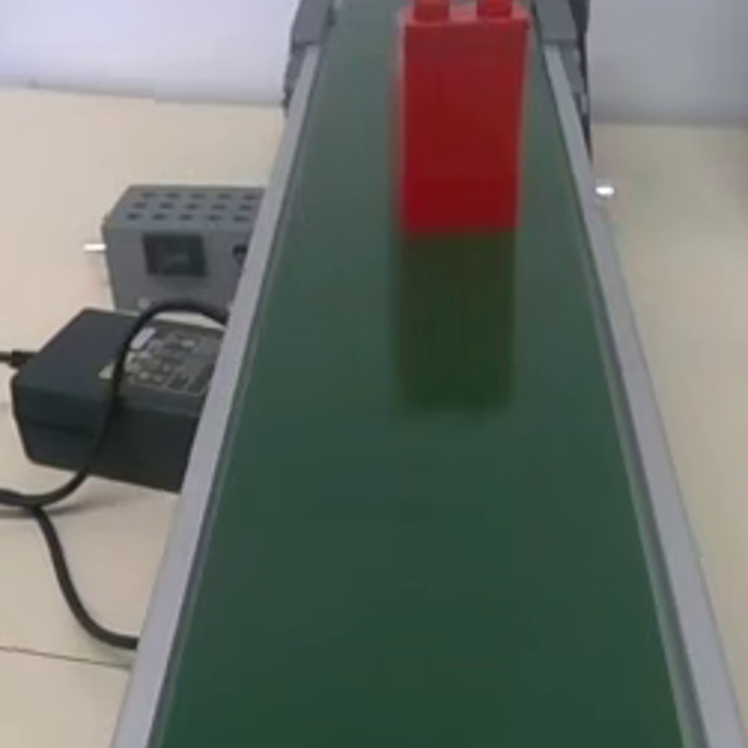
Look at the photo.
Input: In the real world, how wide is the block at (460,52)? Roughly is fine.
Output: 3 centimeters
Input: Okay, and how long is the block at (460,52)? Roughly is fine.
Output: 6 centimeters
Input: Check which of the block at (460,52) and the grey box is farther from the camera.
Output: the grey box
